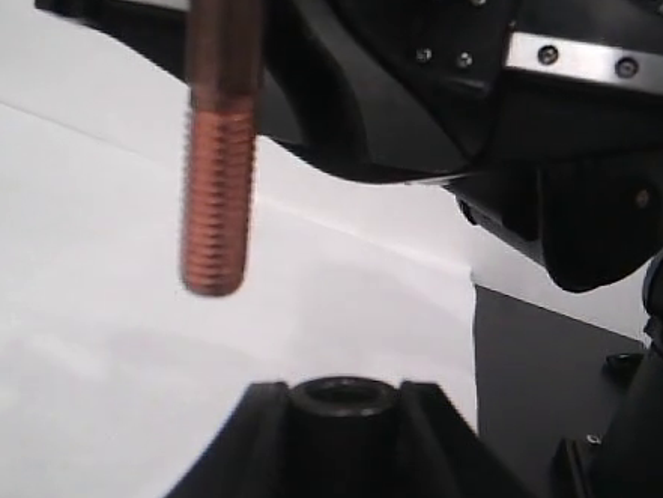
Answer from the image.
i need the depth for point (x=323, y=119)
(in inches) About 6.0 in.
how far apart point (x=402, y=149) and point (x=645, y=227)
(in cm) About 11.7 cm.
